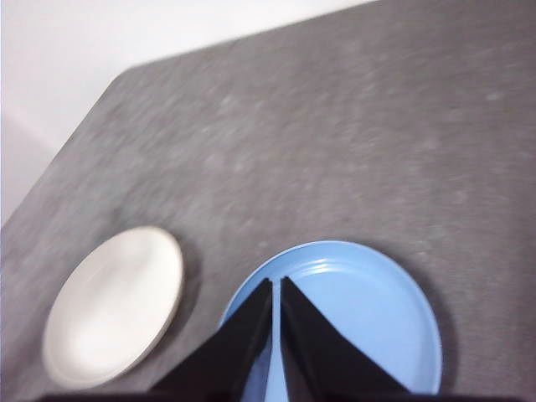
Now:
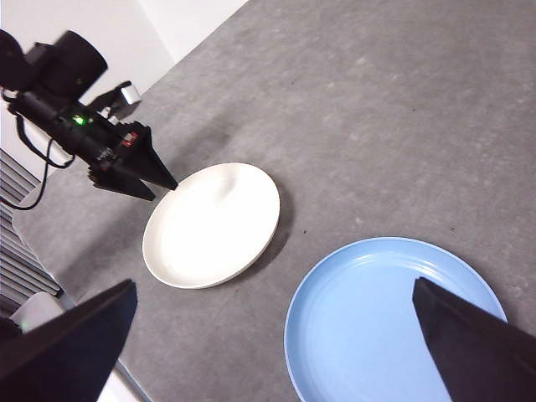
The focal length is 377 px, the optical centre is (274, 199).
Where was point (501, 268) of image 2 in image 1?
[399, 238]
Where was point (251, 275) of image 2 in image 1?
[170, 340]
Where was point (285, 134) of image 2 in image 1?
[173, 188]
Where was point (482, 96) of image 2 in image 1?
[336, 96]
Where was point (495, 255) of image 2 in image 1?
[390, 228]
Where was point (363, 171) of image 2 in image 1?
[254, 196]
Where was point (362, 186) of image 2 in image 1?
[257, 210]
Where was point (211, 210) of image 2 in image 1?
[115, 290]
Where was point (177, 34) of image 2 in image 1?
[57, 133]
